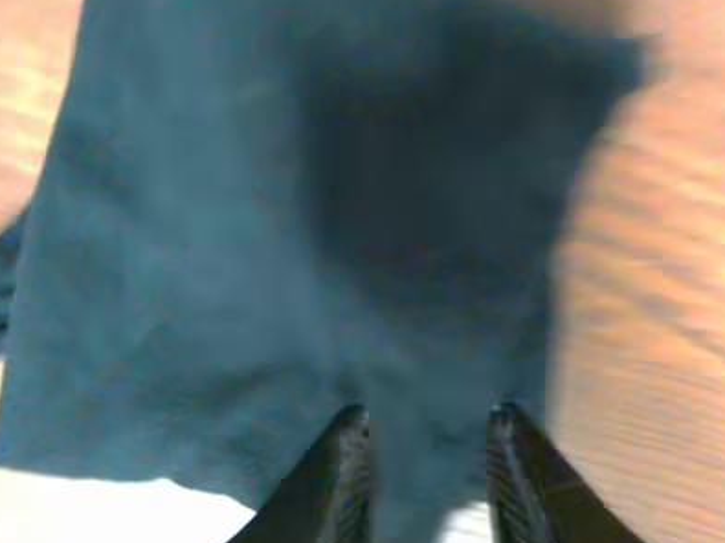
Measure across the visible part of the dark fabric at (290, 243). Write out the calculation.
Real span ≈ 16.2 cm
Edge pixels: (49, 158), (548, 335)
Apparent span = sqrt((548 - 49)^2 + (335 - 158)^2) = 529 px
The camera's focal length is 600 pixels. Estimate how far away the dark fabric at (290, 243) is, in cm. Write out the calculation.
Distance = focal length * real span / apparent span = 600 * 16.2 / 529 = 18.4 cm
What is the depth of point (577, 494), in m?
0.064
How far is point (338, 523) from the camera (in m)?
0.070
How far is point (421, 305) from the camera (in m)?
0.186
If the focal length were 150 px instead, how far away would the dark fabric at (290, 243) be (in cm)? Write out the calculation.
Distance = focal length * real span / apparent span = 150 * 16.2 / 529 = 4.6 cm
